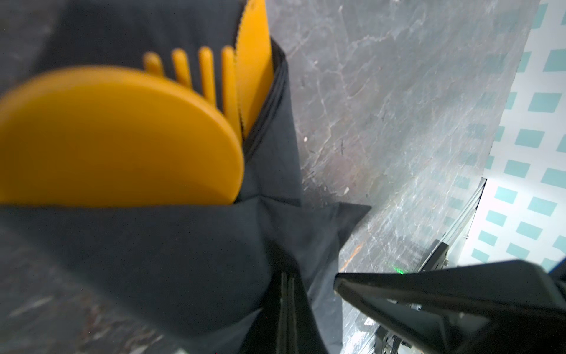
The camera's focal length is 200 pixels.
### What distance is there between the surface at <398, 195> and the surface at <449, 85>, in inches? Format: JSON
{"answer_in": 3.8}

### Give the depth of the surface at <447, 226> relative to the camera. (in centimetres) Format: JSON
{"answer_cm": 32.8}

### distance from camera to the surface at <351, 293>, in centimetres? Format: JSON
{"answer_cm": 10.4}

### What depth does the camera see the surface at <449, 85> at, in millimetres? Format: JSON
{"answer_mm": 165}

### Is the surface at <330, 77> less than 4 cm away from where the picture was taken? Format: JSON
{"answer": false}

